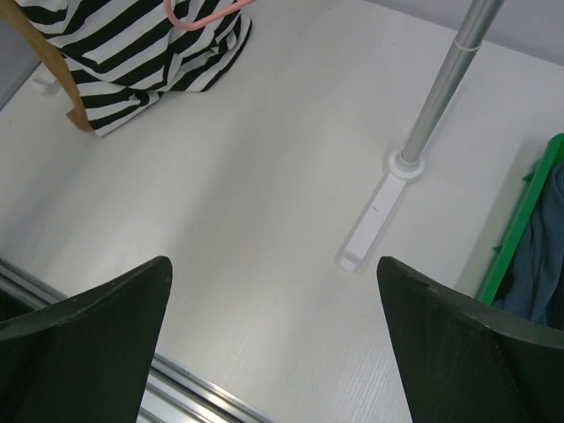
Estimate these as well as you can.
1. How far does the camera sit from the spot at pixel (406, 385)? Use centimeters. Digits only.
11.6
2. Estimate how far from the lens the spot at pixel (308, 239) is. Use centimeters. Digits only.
51.4
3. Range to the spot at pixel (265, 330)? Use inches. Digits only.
18.8
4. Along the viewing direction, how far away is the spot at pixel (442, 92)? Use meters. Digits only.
0.358
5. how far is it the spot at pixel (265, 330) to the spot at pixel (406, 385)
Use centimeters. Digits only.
38.1
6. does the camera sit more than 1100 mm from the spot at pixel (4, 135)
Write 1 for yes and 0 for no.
0
